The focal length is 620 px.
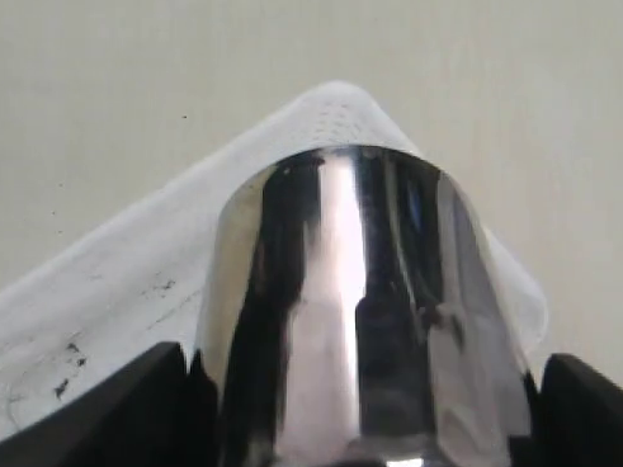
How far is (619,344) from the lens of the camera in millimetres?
361

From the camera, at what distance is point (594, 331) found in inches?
14.21

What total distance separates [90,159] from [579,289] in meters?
0.289

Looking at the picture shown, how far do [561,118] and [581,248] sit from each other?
8.8 cm

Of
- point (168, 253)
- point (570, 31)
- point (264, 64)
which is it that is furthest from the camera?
point (570, 31)

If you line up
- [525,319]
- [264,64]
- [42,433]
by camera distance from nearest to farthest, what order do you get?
1. [42,433]
2. [525,319]
3. [264,64]

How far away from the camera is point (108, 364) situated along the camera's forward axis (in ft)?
1.038

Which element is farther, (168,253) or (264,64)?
(264,64)

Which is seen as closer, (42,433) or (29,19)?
(42,433)

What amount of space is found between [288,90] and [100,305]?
162mm

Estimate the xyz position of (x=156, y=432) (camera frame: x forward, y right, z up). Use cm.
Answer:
(10.3, -2.5, -3.2)

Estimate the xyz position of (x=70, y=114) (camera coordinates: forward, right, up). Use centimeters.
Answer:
(35.1, -13.1, 6.4)

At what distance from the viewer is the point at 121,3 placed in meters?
0.376

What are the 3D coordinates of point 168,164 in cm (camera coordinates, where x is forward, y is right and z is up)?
(35.2, -7.9, 3.8)

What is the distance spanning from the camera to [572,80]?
0.413 m

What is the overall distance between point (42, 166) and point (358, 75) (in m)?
0.187

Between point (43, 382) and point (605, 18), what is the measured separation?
42.1 cm

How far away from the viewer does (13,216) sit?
0.331 metres

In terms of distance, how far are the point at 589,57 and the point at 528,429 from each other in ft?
1.297

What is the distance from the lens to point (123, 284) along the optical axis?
0.329m

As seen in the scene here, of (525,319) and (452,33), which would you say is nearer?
(525,319)

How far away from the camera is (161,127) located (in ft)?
1.172

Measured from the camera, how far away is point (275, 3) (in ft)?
1.291
